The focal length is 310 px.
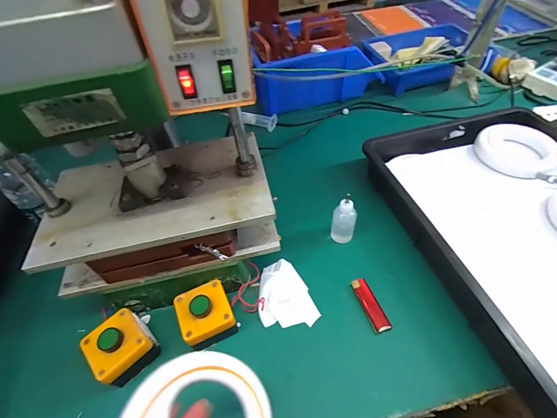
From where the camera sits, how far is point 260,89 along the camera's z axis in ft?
2.37

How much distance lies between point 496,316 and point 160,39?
1.473 ft

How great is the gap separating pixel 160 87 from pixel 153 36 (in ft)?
0.13

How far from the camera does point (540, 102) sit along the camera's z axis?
2.526ft

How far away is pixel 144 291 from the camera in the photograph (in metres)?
0.43

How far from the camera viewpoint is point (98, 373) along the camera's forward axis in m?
0.37

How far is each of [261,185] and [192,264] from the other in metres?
0.14

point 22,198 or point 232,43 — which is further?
point 22,198

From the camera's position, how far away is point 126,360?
38.5cm

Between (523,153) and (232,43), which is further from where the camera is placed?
(523,153)

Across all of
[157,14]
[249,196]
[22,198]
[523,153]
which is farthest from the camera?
[523,153]

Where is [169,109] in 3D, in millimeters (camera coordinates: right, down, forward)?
(-99, -90, 280)

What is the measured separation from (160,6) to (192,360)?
29.7cm

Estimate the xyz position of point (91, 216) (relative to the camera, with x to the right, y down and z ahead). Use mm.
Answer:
(-245, 10, 404)

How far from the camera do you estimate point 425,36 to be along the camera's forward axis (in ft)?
2.95

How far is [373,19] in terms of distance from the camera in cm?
111.5

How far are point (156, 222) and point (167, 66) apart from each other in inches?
8.10

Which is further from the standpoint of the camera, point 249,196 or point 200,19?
point 249,196

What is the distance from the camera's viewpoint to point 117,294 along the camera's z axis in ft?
1.42

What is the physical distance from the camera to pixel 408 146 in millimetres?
599

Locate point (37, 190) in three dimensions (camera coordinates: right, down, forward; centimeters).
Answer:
(-29.6, -2.2, 37.8)

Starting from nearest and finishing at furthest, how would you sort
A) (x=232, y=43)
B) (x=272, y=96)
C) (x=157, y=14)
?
(x=157, y=14)
(x=232, y=43)
(x=272, y=96)

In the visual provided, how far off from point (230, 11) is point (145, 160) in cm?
20.6
